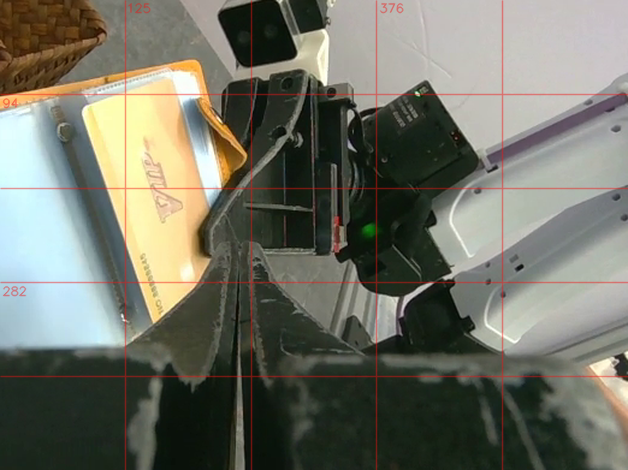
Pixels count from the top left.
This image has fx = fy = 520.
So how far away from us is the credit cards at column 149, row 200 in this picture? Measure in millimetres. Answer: 191 mm.
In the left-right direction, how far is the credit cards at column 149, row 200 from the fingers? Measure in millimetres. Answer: About 33 mm left, I think.
